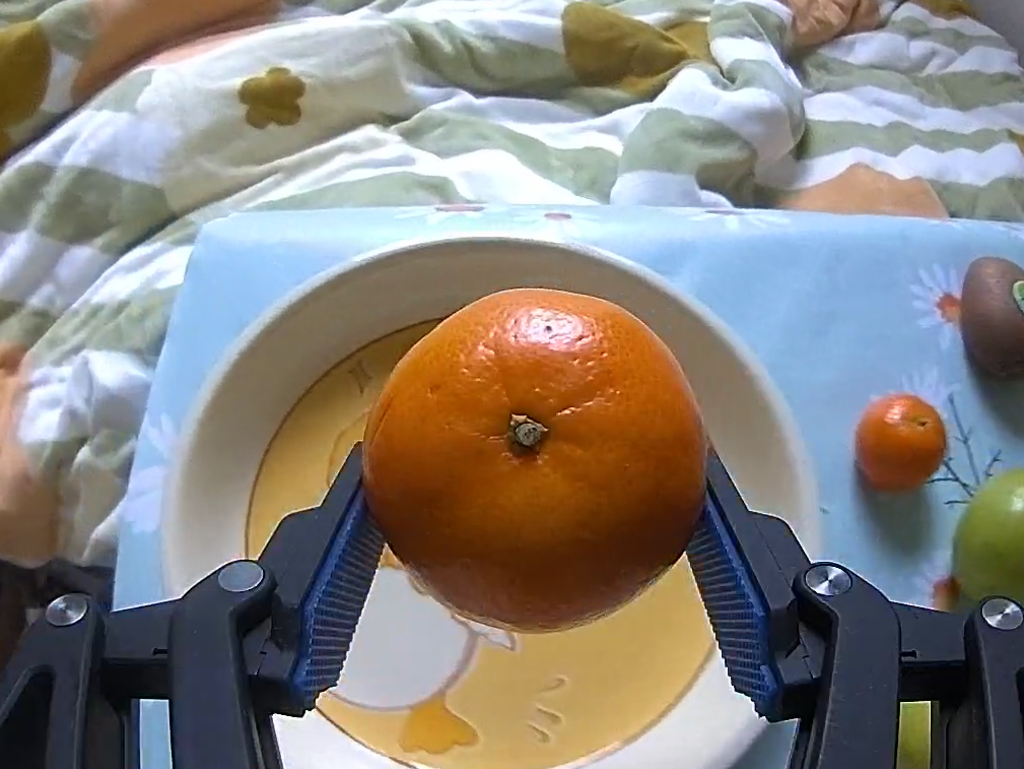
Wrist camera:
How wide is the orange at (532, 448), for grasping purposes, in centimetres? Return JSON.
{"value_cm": 5.3}

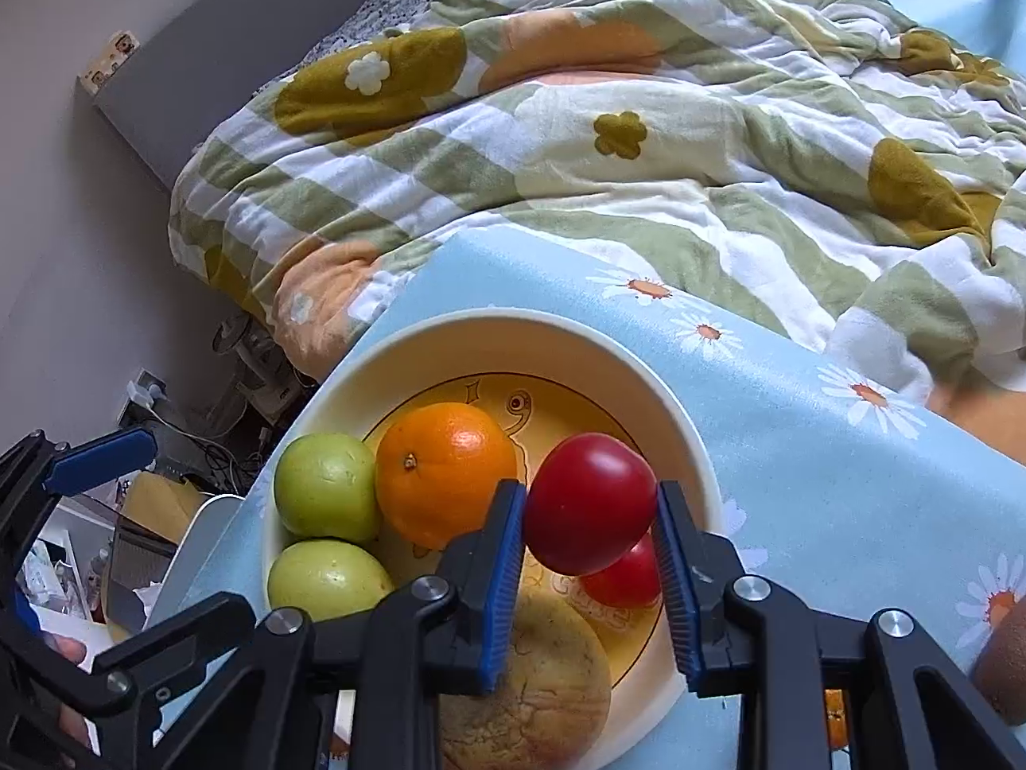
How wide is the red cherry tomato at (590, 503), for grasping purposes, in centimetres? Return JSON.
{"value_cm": 3.5}

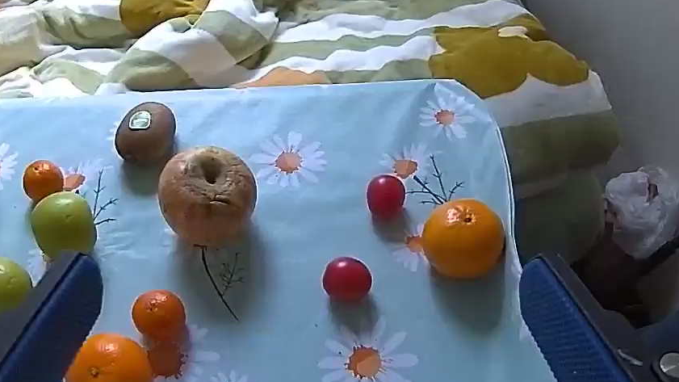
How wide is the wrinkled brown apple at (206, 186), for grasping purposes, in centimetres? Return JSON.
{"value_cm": 6.9}

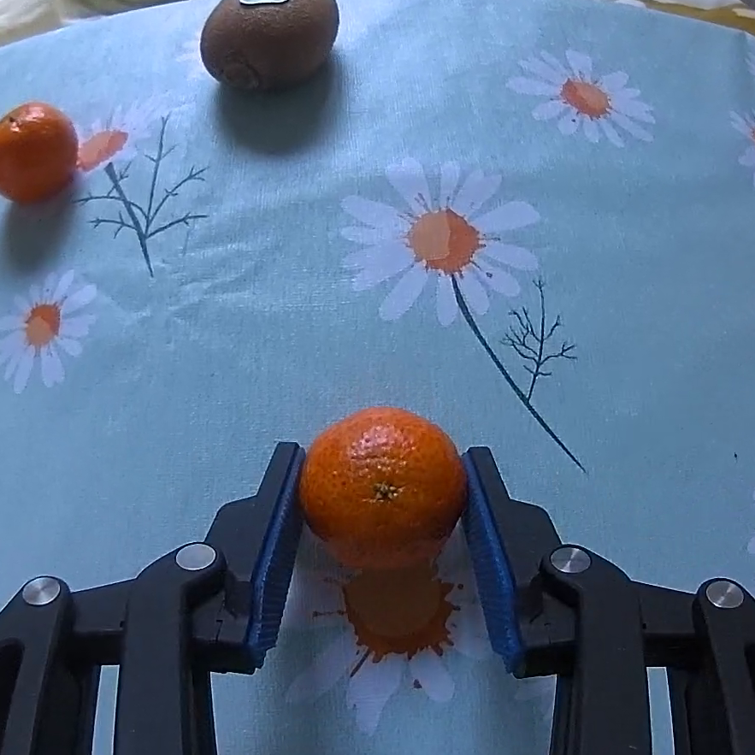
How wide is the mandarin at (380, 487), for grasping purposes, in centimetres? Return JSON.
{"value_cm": 3.4}

